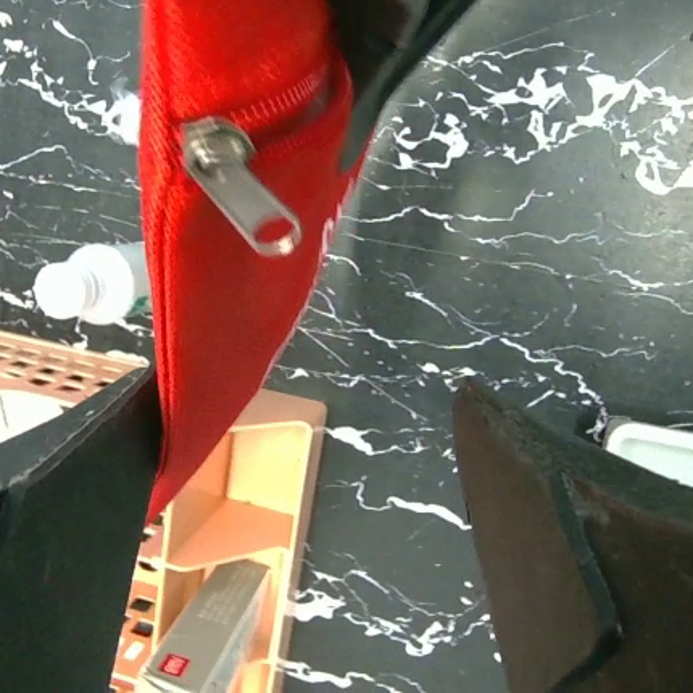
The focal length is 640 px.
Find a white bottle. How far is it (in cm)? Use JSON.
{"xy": [102, 286], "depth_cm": 34.4}
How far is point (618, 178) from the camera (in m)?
0.34
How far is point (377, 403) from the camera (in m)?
0.40
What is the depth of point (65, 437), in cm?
10.2
